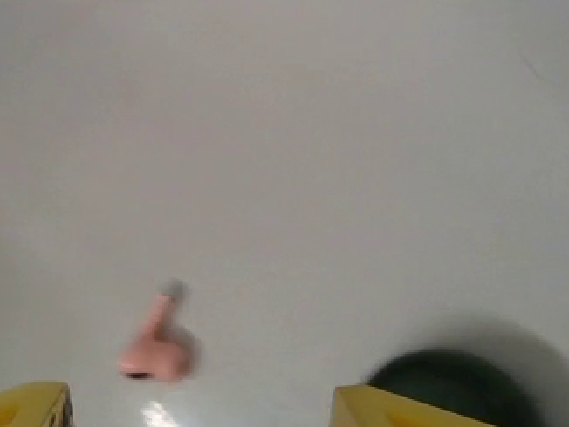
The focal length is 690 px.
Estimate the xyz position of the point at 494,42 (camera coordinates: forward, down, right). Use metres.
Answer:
(0.199, -0.048, 0.059)

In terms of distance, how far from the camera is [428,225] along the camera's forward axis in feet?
0.665

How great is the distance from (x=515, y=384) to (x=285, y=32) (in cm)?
12.6

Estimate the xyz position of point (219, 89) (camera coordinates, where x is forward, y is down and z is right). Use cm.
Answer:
(23.7, -4.3, -2.3)

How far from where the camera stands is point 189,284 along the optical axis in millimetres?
235

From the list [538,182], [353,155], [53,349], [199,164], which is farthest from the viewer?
[53,349]

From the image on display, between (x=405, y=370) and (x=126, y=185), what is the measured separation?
122 millimetres

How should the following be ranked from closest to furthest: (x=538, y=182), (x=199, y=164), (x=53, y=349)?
(x=538, y=182) < (x=199, y=164) < (x=53, y=349)

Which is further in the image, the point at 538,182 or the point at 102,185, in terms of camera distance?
the point at 102,185

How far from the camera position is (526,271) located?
7.52 inches

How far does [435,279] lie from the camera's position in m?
0.201

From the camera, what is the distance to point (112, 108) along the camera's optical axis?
257 millimetres

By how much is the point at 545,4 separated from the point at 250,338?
131 millimetres

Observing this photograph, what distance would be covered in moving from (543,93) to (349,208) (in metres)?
0.062

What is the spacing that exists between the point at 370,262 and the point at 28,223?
144 millimetres

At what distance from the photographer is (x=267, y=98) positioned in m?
0.228

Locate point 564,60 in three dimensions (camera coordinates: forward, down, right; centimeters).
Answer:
(19.1, -4.1, 7.4)

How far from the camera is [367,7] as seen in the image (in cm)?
21.6

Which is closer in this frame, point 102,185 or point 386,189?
point 386,189

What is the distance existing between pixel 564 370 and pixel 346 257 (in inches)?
2.51

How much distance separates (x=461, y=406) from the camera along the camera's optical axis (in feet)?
0.573

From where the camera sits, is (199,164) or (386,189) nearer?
(386,189)

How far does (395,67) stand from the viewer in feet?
0.691
